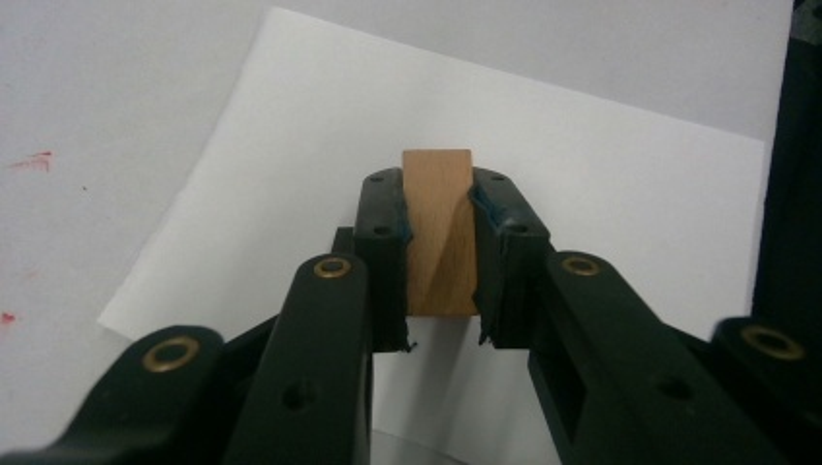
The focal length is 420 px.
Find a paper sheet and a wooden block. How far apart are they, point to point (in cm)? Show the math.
Paper sheet: at (600, 194), depth ~ 11.5 cm
Wooden block: at (441, 233), depth ~ 9.8 cm
Difference in the image plane ~ 4.6 cm
Depth difference = 11.5 - 9.8 = 1.7 cm
Distance = sqrt(difference in the image plane**2 + depth difference**2) = sqrt(4.6**2 + 1.7**2) = 4.9 cm
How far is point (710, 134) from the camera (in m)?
0.119
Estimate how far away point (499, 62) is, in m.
0.124
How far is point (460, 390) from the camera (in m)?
0.103
